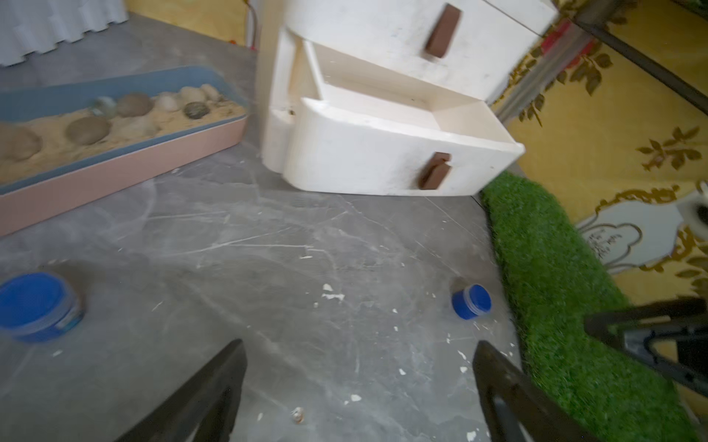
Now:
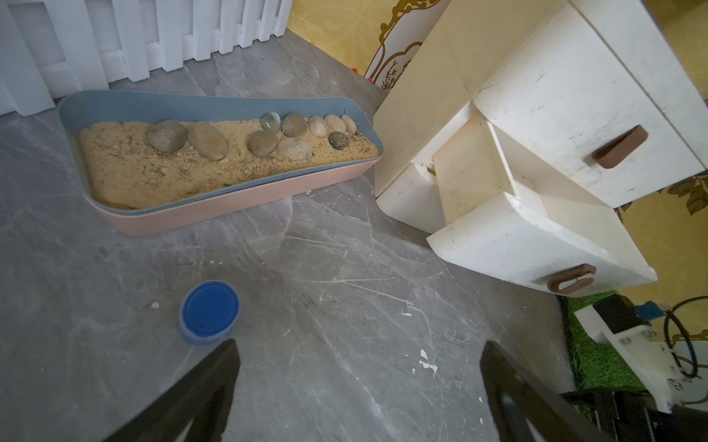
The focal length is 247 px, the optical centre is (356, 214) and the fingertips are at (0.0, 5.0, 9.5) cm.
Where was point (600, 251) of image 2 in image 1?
[442, 135]
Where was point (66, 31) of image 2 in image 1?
out of view
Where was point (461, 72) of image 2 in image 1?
out of view
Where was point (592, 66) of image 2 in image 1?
out of view
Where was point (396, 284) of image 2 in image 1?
[292, 233]
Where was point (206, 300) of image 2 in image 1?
[18, 293]
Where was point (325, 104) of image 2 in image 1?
[171, 77]
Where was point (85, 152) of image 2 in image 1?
out of view
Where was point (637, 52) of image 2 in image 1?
out of view
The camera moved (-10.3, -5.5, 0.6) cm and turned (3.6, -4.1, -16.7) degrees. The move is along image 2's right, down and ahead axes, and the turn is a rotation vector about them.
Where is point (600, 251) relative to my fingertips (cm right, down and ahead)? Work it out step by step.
Same point in image 1: (442, 135)
Lens distortion: small
Without the rotation = (442, 135) rotated by (-3.6, 4.1, 16.7) degrees = (478, 180)
Disparity in x = 478 - 600 = -122 px
Pixels from centre = 478 - 356 = 122 px
Depth = (focal length × move right - pixels from centre × move ahead) / disparity = (247 × (-10.3) - 122 × 0.6) / (-122) = (-2544.1 - 73.2) / (-122) = -2617.3 / (-122) = 21.5 cm
Right of the camera ≈ 21.3 cm
Down from the camera ≈ 3.0 cm
Offset = (right, down, depth) - fingertips = (21.3, 3.0, 21.5) - (0.0, 5.0, 9.5) = (21.3, -2.0, 12.0) cm
Is that point where the fingertips would close? no
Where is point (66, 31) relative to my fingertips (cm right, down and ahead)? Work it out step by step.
Same point in image 1: out of view, so can't triangulate
Estimated depth ≈ 16.6 cm
Right of the camera ≈ -19.6 cm
Down from the camera ≈ -11.5 cm
Offset = (right, down, depth) - fingertips = (-19.6, -11.5, 16.6) - (0.0, 5.0, 9.5) = (-19.6, -16.5, 7.1) cm
Is that point where the fingertips would close? no
